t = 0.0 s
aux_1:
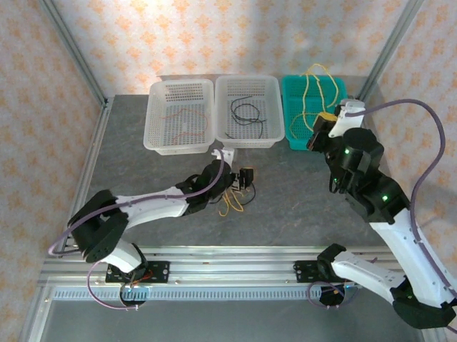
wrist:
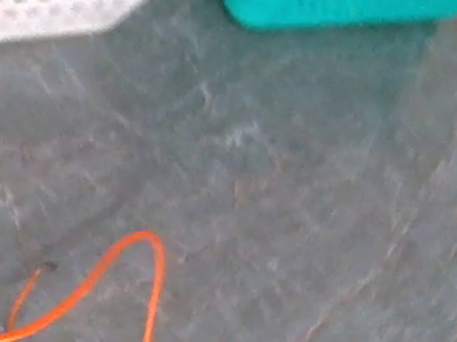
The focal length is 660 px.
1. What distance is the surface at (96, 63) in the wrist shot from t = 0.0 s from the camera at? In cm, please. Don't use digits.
thirty-one centimetres
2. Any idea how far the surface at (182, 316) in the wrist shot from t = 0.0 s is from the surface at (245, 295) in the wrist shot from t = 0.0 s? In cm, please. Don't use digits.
three centimetres
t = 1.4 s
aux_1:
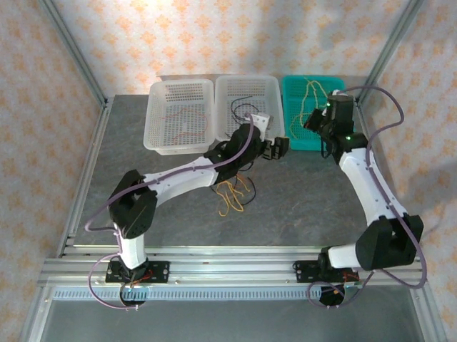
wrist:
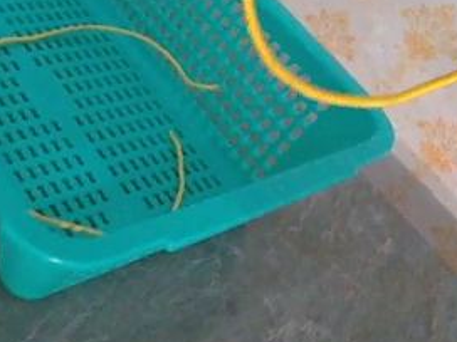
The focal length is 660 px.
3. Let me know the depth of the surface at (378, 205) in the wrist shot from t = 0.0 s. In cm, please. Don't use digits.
thirty-five centimetres
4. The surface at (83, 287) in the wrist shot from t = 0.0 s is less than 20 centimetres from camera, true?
no
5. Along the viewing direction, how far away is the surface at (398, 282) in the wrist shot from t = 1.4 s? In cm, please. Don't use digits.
forty-nine centimetres
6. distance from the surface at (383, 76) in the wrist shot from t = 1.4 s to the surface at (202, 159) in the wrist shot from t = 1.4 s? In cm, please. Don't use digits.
twenty-one centimetres
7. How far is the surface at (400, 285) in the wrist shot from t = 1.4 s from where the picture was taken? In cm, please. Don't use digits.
forty-nine centimetres
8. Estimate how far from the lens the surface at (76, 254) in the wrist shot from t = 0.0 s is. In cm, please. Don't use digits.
twenty-six centimetres
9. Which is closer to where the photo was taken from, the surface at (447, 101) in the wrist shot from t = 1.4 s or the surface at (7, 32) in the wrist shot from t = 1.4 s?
the surface at (7, 32) in the wrist shot from t = 1.4 s
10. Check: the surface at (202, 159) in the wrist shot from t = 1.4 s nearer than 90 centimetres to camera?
yes
